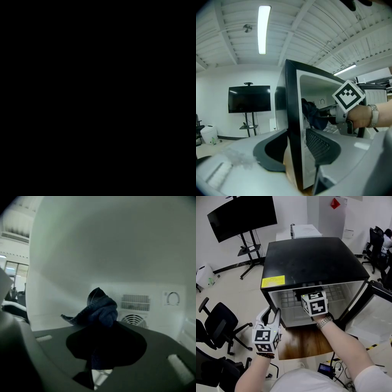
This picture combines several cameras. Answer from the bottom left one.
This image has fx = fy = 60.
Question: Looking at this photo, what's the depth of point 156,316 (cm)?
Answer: 10.9 centimeters

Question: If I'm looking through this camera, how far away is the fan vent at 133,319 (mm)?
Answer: 142 millimeters

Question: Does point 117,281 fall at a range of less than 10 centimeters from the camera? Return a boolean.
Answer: false

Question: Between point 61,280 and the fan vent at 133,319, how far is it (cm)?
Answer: 22.8 centimeters

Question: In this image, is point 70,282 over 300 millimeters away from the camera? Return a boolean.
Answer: false

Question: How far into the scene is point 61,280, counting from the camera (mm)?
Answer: 142 millimeters

